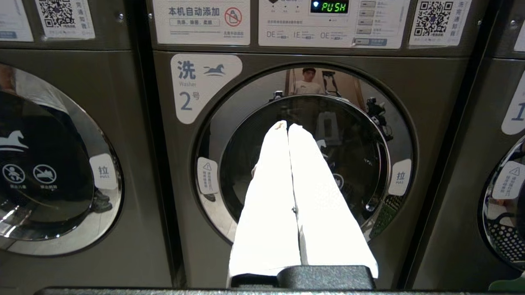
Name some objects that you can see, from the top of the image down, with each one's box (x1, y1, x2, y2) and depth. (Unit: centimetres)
- gray washing machine: [0, 0, 172, 295]; 72.5 cm
- gray washing machine: [148, 0, 487, 288]; 57.9 cm
- gray washing machine: [407, 1, 525, 291]; 71.5 cm

